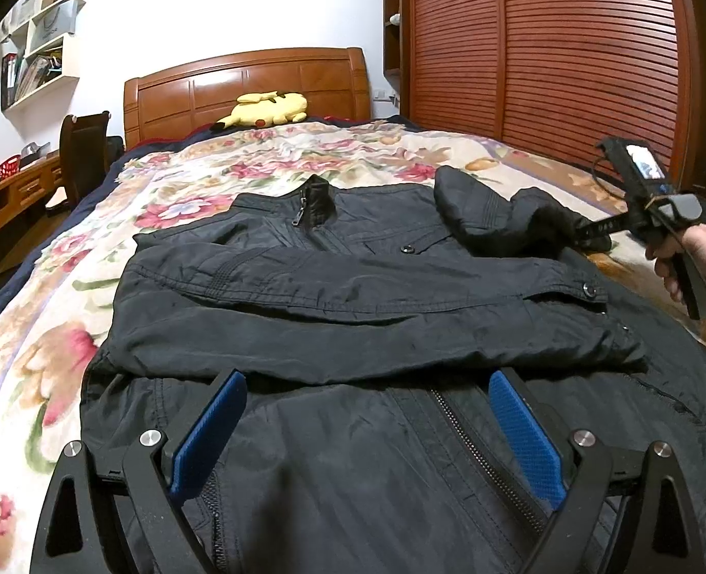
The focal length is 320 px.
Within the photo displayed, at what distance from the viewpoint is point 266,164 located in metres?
0.894

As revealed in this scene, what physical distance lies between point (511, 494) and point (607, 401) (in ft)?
0.388

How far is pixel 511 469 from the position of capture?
5.45 inches

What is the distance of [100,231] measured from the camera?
1.751 ft

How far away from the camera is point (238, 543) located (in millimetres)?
109

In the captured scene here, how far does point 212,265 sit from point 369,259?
0.165 m

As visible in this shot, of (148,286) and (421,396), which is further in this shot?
(148,286)

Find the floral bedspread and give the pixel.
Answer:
(41, 353)

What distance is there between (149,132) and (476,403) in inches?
76.06

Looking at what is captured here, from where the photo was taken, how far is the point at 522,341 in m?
0.196

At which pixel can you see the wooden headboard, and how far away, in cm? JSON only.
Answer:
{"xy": [246, 81], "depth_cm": 144.7}

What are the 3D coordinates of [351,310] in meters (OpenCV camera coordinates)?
(-0.001, 0.020, 0.270)

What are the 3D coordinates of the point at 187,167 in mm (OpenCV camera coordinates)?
(-599, -427, 984)

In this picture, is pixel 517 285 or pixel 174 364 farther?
pixel 517 285

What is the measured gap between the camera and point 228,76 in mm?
1401

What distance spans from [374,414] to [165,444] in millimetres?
136

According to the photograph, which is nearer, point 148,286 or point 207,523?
point 207,523

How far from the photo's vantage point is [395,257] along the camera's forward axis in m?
0.341

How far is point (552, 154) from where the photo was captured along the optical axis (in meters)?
0.873
